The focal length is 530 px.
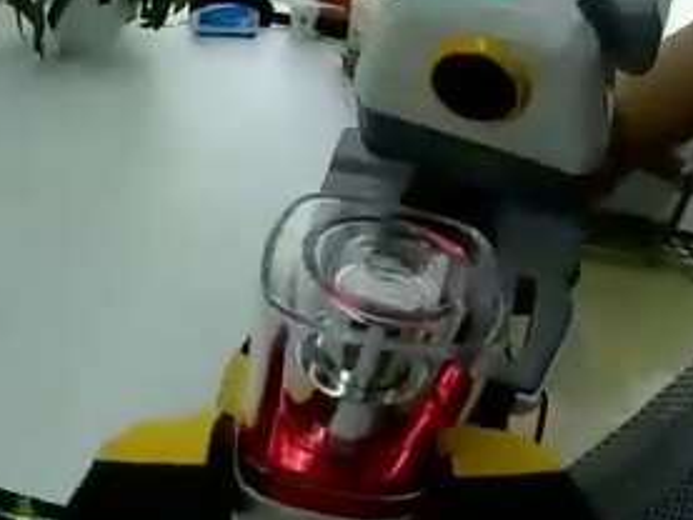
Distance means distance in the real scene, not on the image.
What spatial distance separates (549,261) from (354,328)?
3.55 inches

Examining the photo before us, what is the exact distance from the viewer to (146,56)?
809mm

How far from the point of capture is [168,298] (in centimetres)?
32.7

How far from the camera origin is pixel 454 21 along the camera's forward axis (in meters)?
0.116

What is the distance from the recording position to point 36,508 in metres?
0.181

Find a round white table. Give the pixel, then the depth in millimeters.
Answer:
(71, 176), 426 millimeters

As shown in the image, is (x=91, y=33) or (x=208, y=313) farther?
(x=91, y=33)

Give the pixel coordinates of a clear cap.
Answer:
(379, 291)

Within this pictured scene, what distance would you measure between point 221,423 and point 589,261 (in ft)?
7.438

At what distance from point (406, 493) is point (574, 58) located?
10.3cm

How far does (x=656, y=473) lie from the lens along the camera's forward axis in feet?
0.632

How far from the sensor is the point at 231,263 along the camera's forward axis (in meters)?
0.371

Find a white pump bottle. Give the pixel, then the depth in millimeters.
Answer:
(343, 463), 88 millimeters

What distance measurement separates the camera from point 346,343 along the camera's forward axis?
8.6 cm

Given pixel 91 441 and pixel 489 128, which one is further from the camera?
pixel 91 441

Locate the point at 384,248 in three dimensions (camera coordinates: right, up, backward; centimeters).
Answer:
(0.7, 0.2, -9.3)

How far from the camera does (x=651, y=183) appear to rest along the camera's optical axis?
90.45 inches

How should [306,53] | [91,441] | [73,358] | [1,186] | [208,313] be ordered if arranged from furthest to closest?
[306,53]
[1,186]
[208,313]
[73,358]
[91,441]

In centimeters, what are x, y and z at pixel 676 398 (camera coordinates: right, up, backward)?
(14.5, -6.6, -19.5)

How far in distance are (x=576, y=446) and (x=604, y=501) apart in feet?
4.003
